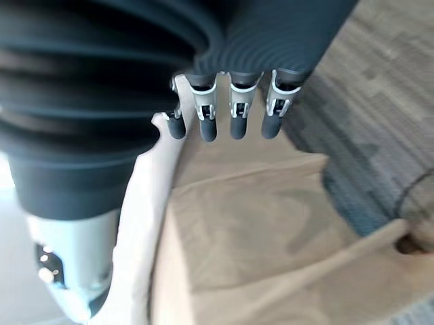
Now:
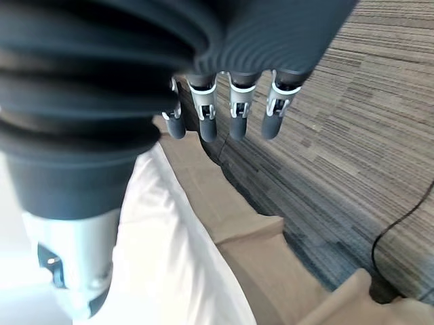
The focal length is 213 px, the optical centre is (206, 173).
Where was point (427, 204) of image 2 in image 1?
out of view
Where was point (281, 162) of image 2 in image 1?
[330, 94]
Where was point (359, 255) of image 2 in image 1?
[391, 207]
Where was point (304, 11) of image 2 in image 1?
on the gripper
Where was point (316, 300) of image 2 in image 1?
[340, 241]
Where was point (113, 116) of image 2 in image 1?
on the gripper
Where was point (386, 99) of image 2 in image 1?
out of view
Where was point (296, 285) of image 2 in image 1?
[323, 225]
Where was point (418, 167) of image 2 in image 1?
out of view
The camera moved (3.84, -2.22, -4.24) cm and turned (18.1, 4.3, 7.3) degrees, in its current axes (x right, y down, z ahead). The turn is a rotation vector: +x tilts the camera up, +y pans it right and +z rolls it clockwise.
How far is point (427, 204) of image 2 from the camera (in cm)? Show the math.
Same point in image 1: out of view, so can't triangulate
Depth by eye ≈ 48.7 cm
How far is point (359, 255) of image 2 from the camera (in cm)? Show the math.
Same point in image 1: (391, 207)
Lens distortion: small
With the camera's turn undone = (391, 207) rotated by (-18.1, -4.3, -7.3) degrees = (386, 253)
Parallax in x = 386 − 359 = 27 px
Pixels from centre = 386 − 206 = 180 px
Depth = (focal length × move right − pixels from centre × move ahead) ÷ parallax = (213 × 3.84 − 180 × (-4.24)) ÷ 27 = (817.92 − (-763.2)) ÷ 27 = 1581.12 ÷ 27 = 58.6 cm
